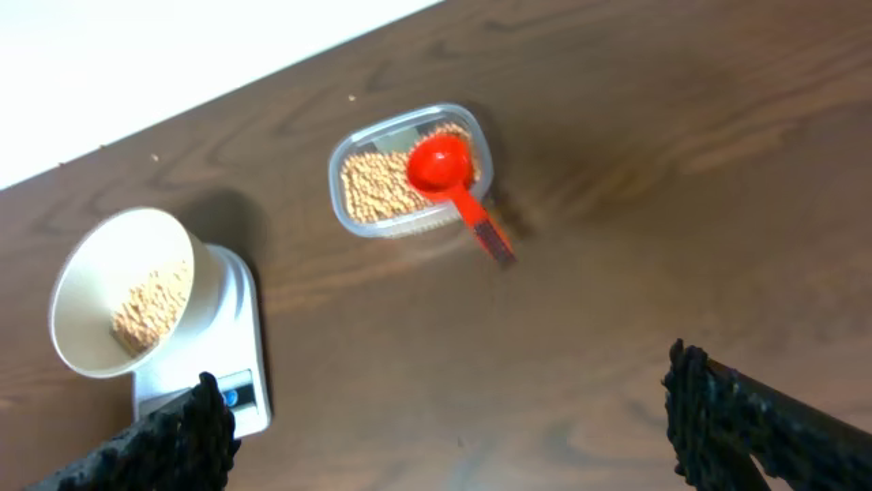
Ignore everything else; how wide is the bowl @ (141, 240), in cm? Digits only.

17.1

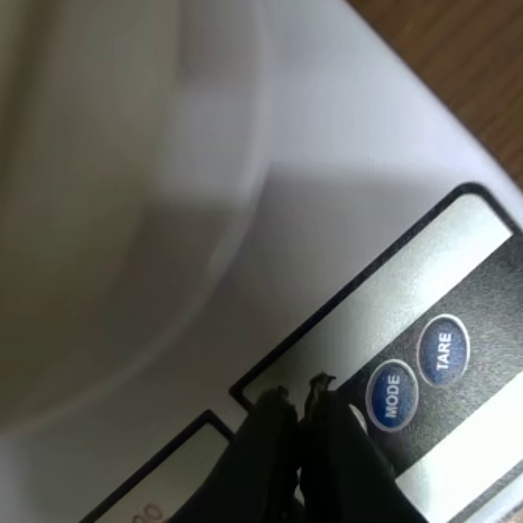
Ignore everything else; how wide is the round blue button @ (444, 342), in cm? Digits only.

1.1

